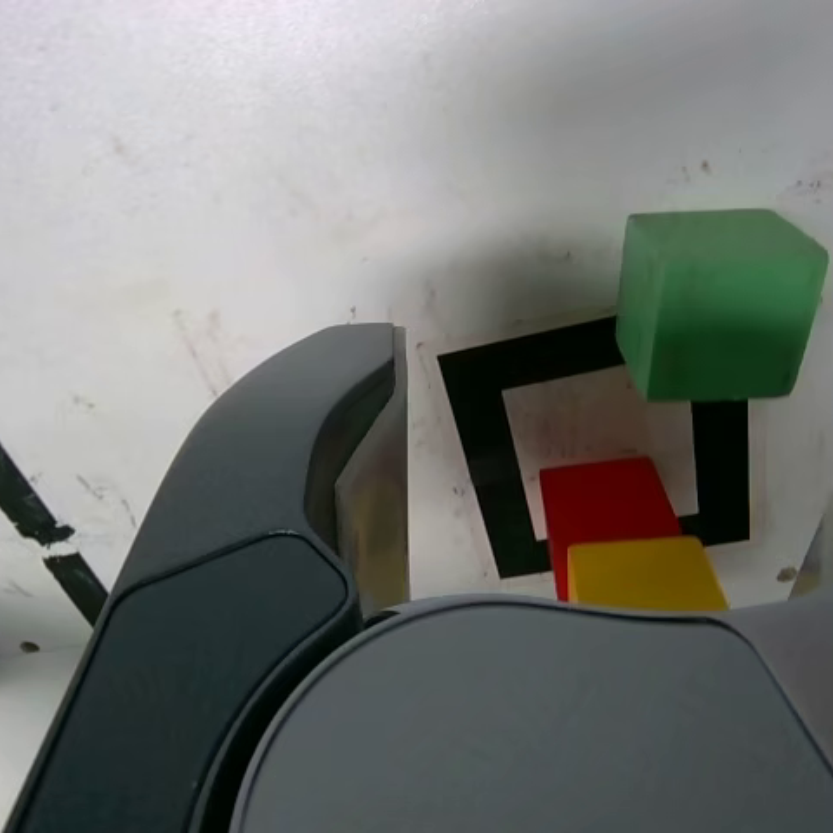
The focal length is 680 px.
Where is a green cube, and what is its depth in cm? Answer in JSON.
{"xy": [721, 287], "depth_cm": 15.5}
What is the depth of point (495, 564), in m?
0.263
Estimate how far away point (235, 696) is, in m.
0.062
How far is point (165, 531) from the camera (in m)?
0.079
